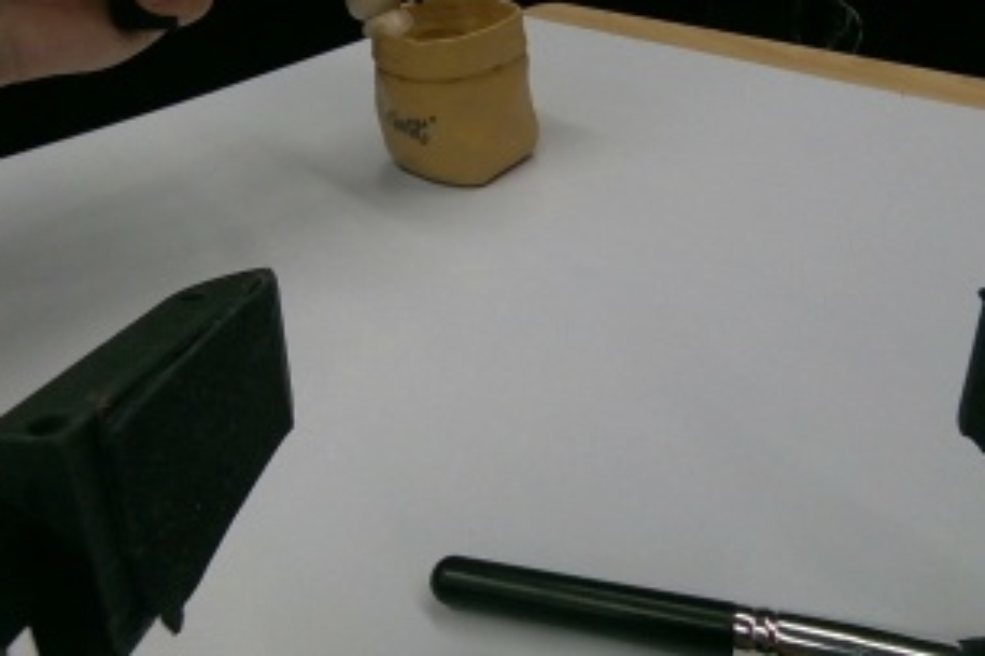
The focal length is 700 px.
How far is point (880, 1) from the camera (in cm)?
177.3
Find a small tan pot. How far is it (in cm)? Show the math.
Position in the image: (453, 98)
Opposite edges: (375, 102), (529, 80)
Size in pixels = sqrt((529 - 375)**2 + (102 - 80)**2) = 156 px
Real size ~ 7.8 cm
Distance from the camera = focal length * real size / size in pixels = 700 * 7.8 / 156 = 35.0 cm
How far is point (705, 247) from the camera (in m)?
0.293
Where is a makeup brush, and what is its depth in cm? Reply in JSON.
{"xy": [695, 625], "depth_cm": 15.4}
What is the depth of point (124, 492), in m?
0.058
